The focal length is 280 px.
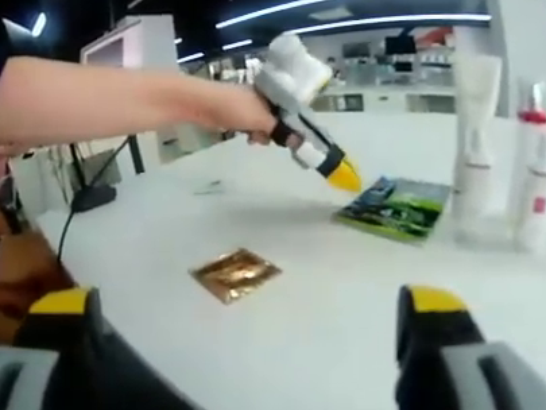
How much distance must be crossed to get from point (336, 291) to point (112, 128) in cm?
26.5

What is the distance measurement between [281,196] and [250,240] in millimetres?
122

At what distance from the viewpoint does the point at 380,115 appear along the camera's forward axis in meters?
0.985

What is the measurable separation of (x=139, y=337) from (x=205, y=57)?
5423 mm

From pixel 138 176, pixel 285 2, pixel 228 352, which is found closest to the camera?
pixel 228 352

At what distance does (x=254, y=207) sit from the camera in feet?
1.291

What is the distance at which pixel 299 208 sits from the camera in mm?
372

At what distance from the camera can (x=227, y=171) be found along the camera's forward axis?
0.553 meters

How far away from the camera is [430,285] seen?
206 mm

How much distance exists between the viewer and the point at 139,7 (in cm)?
343.0

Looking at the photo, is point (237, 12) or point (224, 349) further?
point (237, 12)

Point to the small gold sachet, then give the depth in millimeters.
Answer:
[236,273], 260 millimeters

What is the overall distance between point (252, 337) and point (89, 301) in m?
0.129

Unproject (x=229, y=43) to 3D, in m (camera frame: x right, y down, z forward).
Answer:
(-0.755, -2.941, 4.532)

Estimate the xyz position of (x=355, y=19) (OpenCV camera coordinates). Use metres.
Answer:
(1.477, -3.054, 3.877)

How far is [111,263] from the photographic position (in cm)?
28.3

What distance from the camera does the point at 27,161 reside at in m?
1.206
